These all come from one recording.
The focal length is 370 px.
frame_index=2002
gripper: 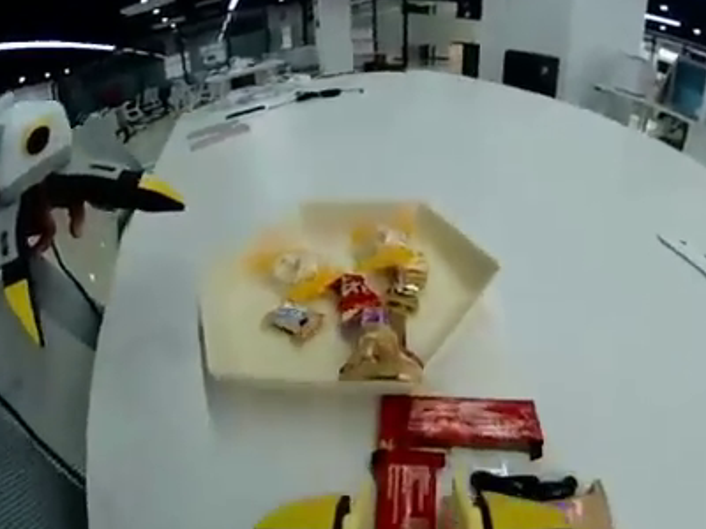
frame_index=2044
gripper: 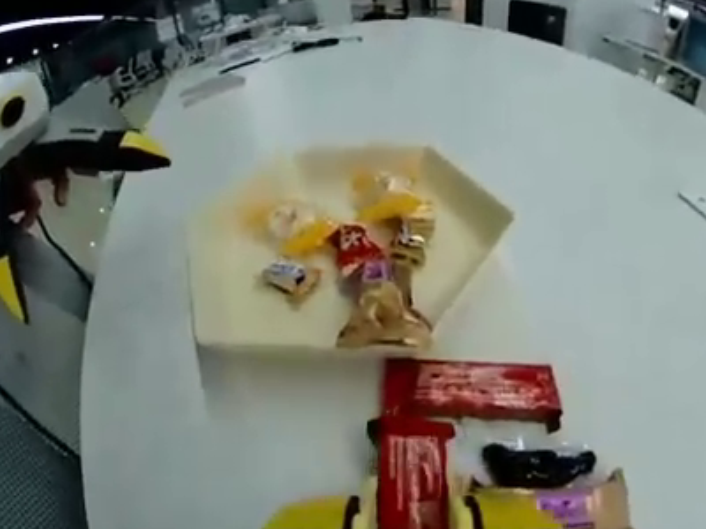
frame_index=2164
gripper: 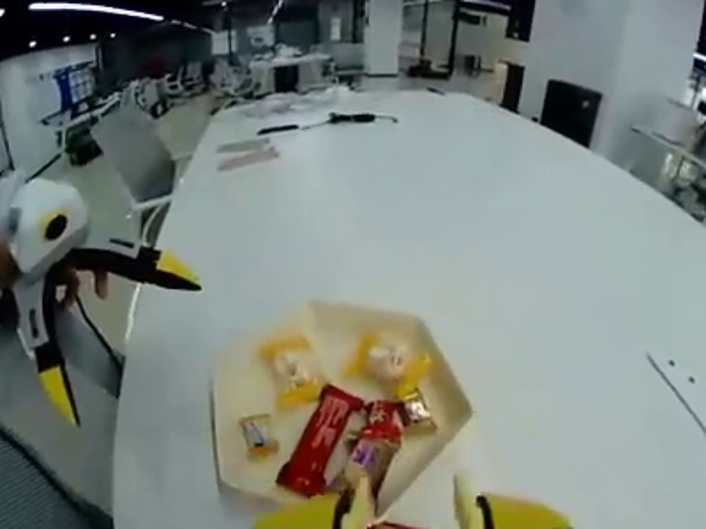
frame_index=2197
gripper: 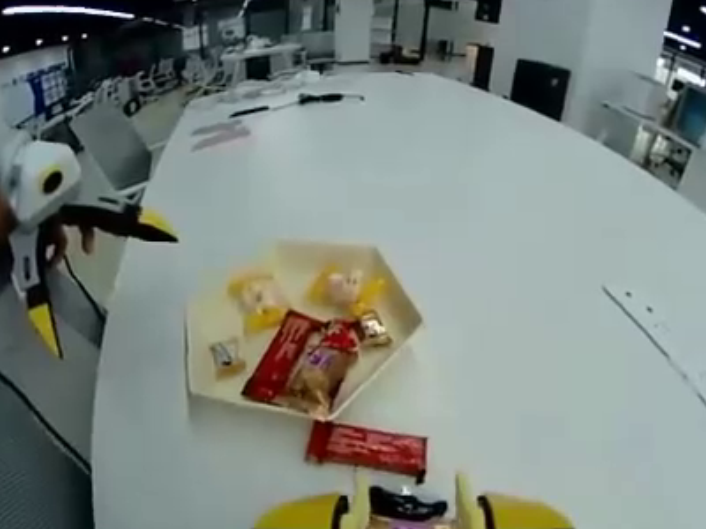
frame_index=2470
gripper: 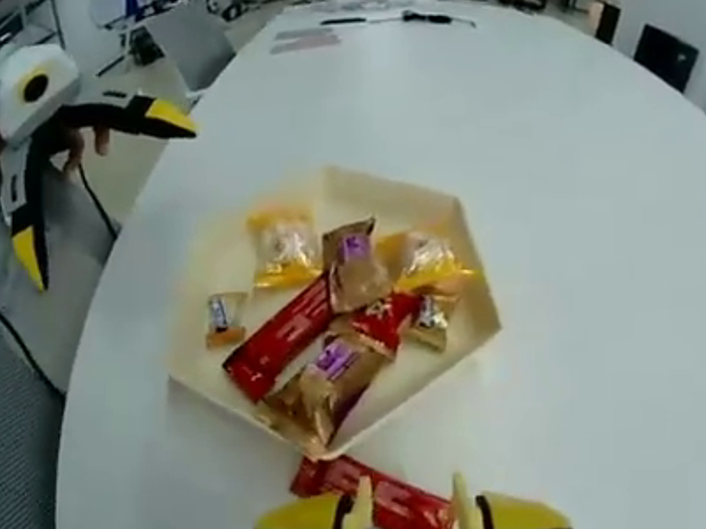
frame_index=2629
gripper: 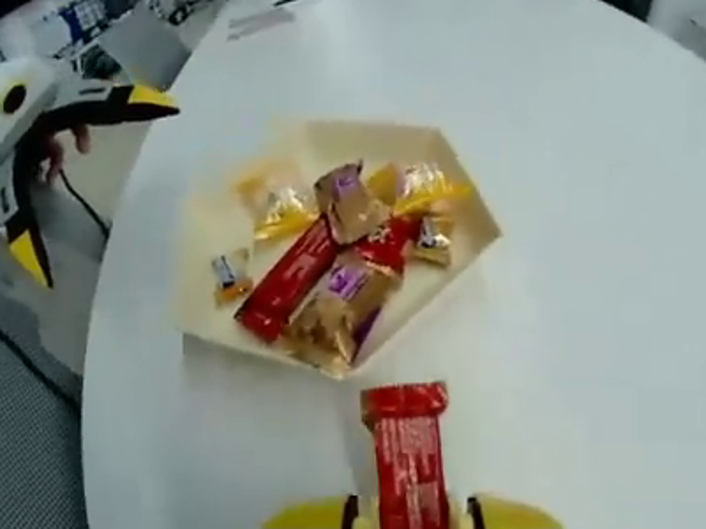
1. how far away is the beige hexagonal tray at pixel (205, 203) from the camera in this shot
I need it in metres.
0.271 metres
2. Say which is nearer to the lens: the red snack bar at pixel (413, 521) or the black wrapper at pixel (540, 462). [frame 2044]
The red snack bar
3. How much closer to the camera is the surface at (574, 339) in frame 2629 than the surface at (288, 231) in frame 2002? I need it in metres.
0.148 metres
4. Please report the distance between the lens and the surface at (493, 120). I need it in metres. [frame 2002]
0.721 metres
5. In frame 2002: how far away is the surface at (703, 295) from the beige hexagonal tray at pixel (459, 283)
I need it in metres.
0.254 metres
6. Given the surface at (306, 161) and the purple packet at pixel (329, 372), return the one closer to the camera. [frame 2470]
The purple packet at pixel (329, 372)
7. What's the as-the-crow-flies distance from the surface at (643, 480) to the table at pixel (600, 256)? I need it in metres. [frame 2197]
0.328 metres
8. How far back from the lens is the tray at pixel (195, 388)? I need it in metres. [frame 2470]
0.180 metres
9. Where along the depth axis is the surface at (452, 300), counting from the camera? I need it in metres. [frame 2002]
0.253 metres
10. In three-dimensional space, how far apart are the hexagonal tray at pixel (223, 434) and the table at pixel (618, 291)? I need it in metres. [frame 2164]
0.506 metres
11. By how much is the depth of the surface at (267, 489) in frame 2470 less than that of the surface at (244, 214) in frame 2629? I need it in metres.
0.110 metres
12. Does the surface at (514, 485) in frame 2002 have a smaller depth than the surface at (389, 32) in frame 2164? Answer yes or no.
Yes
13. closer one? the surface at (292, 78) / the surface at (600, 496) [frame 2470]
The surface at (600, 496)
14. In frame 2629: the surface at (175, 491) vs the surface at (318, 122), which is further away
The surface at (318, 122)
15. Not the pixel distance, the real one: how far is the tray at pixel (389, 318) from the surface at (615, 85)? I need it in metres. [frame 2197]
3.031 metres
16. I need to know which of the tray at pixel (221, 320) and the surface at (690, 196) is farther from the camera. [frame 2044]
The surface at (690, 196)
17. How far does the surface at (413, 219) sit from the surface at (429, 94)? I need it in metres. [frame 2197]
0.948 metres
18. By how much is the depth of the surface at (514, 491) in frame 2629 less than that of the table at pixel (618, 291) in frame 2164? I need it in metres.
0.272 metres
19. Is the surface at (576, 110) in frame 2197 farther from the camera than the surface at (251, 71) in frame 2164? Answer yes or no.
No
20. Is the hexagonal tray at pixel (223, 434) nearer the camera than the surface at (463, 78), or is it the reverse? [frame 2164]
The hexagonal tray at pixel (223, 434)
